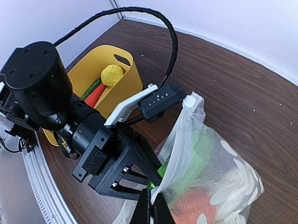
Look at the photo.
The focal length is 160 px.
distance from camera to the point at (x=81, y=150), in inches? 6.2 in
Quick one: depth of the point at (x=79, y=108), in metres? 0.172 m
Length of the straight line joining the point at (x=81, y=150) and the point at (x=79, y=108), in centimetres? 4.8 cm
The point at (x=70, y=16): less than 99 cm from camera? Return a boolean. True
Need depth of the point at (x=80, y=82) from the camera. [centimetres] 49.4 cm
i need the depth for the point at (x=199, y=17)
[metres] 0.462 m
